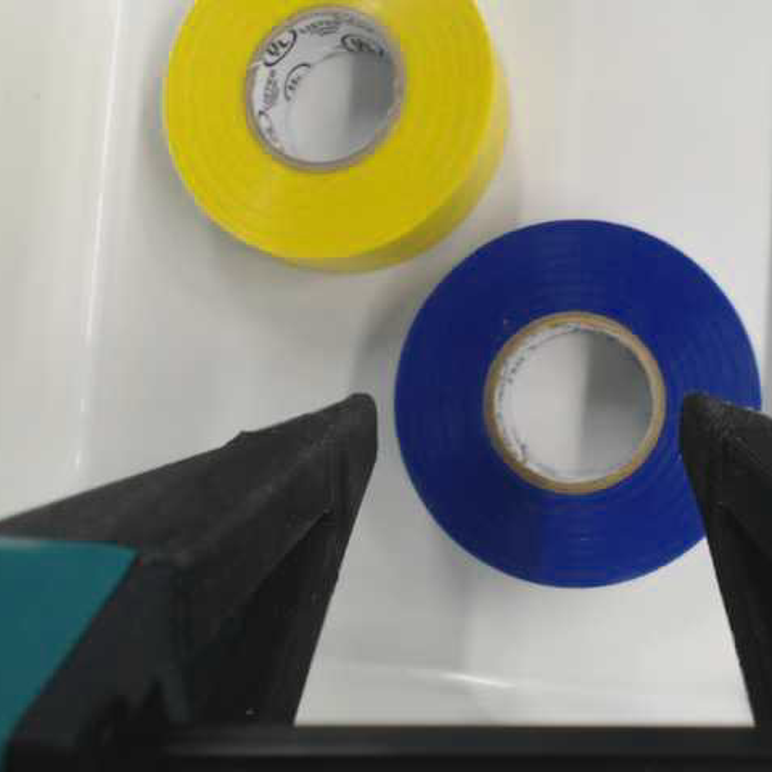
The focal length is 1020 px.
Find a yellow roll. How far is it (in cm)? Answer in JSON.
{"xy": [359, 213], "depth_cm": 21.8}
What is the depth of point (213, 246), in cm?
24.7
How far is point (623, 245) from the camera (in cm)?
20.9
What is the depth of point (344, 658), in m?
0.234
